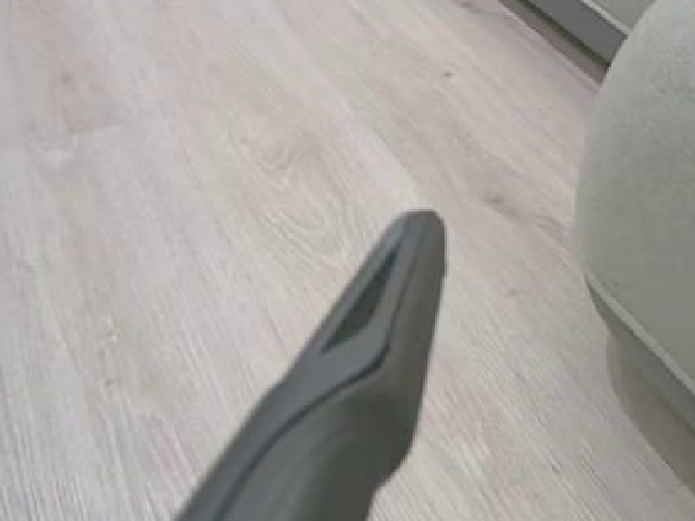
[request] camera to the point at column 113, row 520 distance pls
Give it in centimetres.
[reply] Approx. 63.4 cm.
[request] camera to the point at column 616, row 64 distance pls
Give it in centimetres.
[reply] Approx. 52.1 cm.
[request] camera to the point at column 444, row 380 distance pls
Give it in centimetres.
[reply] Approx. 68.8 cm.
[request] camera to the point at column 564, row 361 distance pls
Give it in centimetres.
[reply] Approx. 68.8 cm.
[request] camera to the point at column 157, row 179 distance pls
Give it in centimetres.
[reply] Approx. 89.4 cm.
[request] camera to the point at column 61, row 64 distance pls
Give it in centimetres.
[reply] Approx. 105.7 cm.
